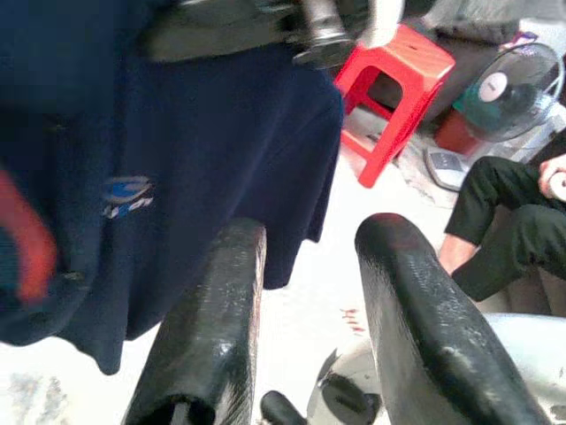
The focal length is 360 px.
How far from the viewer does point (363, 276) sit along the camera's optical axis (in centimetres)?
9.9

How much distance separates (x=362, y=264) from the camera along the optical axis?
9.8 centimetres

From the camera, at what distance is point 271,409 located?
0.776m

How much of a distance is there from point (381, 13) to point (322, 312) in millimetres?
876

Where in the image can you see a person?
(504,221)

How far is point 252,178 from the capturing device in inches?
10.96

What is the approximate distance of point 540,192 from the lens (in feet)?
3.371

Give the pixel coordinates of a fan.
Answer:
[513,88]

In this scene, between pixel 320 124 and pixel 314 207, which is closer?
pixel 320 124

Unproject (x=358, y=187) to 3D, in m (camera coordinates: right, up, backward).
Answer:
(0.261, 0.094, -1.341)

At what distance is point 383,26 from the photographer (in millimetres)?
158

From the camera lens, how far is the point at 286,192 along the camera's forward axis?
0.307 m

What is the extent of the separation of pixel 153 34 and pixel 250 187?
0.145 m

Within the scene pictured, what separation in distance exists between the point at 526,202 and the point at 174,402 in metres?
1.212

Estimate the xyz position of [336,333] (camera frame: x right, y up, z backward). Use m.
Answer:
(0.124, -0.314, -0.931)

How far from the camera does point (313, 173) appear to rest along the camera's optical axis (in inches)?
11.38

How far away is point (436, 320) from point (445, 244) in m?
1.174

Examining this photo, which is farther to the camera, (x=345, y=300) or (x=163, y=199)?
(x=345, y=300)

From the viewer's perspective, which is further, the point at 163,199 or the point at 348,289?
the point at 348,289
